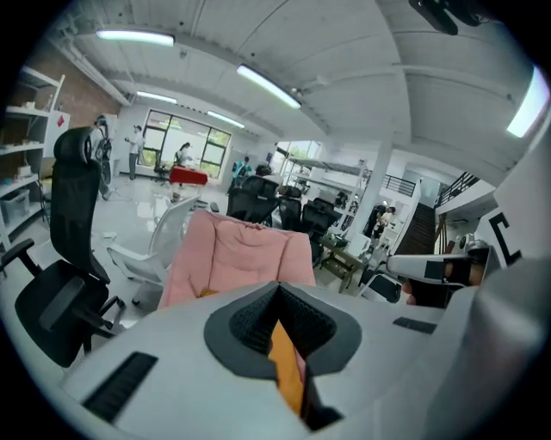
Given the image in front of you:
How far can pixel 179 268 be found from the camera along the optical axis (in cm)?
39.8

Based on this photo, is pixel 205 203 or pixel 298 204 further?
pixel 205 203

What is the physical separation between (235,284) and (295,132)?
4350mm

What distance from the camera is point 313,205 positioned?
1765 mm

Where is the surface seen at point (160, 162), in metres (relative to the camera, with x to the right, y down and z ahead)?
(-4.172, -2.010, 3.509)

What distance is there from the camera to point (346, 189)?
6.746 ft

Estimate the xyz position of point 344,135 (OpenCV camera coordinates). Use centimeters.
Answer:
(157.2, -194.6, 251.4)

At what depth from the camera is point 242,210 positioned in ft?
3.794

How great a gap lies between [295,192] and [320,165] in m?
1.593

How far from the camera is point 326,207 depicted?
169.2 centimetres

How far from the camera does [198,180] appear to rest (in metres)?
2.690

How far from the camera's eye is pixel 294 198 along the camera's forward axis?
189.7 cm

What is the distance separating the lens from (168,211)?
0.491 m

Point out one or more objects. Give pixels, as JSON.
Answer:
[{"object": "cushion", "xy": [288, 369]}]

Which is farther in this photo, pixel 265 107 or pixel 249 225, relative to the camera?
pixel 265 107

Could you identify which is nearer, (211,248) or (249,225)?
(211,248)

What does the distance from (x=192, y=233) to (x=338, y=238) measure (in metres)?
1.438

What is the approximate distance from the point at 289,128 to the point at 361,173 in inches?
110.79
